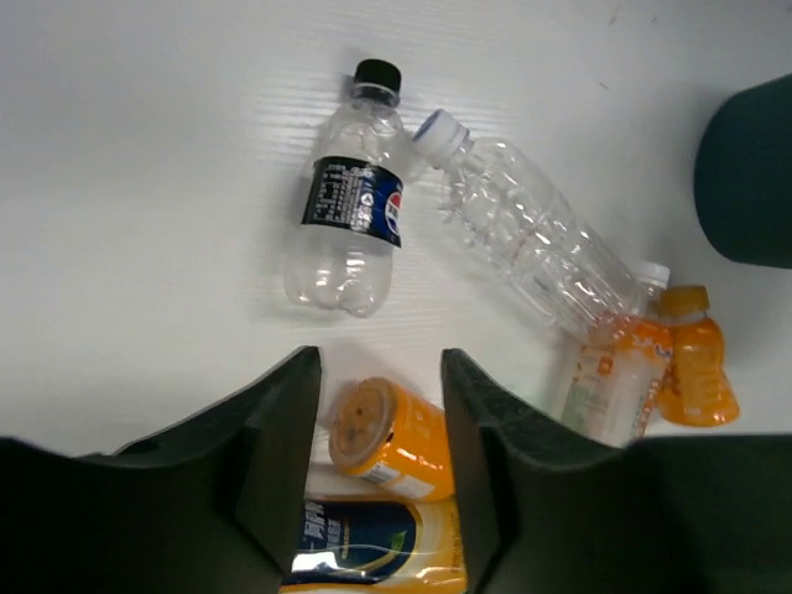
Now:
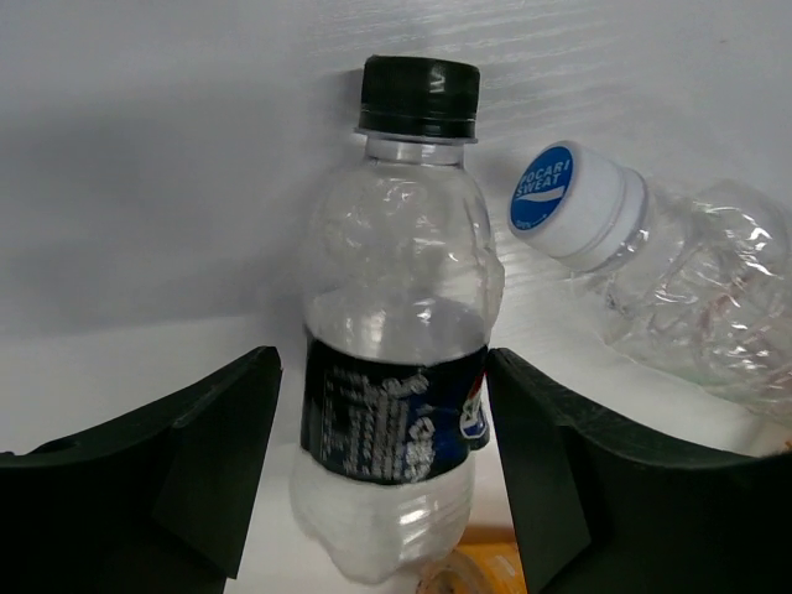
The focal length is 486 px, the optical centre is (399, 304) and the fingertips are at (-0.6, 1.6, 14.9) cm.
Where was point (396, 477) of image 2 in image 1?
[351, 223]
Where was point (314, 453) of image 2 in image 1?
[309, 220]
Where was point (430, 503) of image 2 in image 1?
[364, 257]
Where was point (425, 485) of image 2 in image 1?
[365, 238]
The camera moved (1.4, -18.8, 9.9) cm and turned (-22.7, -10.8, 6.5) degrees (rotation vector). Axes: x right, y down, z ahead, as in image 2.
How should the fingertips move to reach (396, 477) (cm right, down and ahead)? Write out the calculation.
Match in image 1: (351, 223)
Lens distortion: small
Corrected for the turn = (351, 223) rotated by (22.7, 10.8, -6.5) degrees = (421, 1)
Disparity in y = 1 - 477 = -476 px
Pixels from centre = 1 - 304 = -303 px
Depth = (focal length · move down - pixels from centre · move ahead) / disparity = (486 · (-18.8) - (-303) · 9.9) / (-476) = (-9136.8 - (-2999.7)) / (-476) = -6137.1 / (-476) = 12.9 cm
Right of the camera = (x - centre x) · depth / focal length = (396 - 399) · 12.9 / 486 = -0.1 cm
Down from the camera = (y - centre y) · depth / focal length = (477 - 304) · 12.9 / 486 = 4.6 cm
From the fingertips = (right, down, depth) - fingertips = (-0.1, 4.6, 12.9) - (-0.6, 1.6, 14.9) = (0.5, 3.0, -2.0) cm
Between the fingers? maybe
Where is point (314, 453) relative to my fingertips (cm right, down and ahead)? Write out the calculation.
Match in image 1: (309, 220)
Lens distortion: small
Corrected for the turn = (309, 220) rotated by (22.7, 10.8, -6.5) degrees = (374, 6)
Disparity in y = 6 - 453 = -447 px
Pixels from centre = 6 - 304 = -298 px
Depth = (focal length · move down - pixels from centre · move ahead) / disparity = (486 · (-18.8) - (-298) · 9.9) / (-447) = (-9136.8 - (-2950.2)) / (-447) = -6186.6 / (-447) = 13.8 cm
Right of the camera = (x - centre x) · depth / focal length = (314 - 399) · 13.8 / 486 = -2.4 cm
Down from the camera = (y - centre y) · depth / focal length = (453 - 304) · 13.8 / 486 = 4.2 cm
From the fingertips = (right, down, depth) - fingertips = (-2.4, 4.2, 13.8) - (-0.6, 1.6, 14.9) = (-1.8, 2.6, -1.1) cm
Between the fingers? maybe
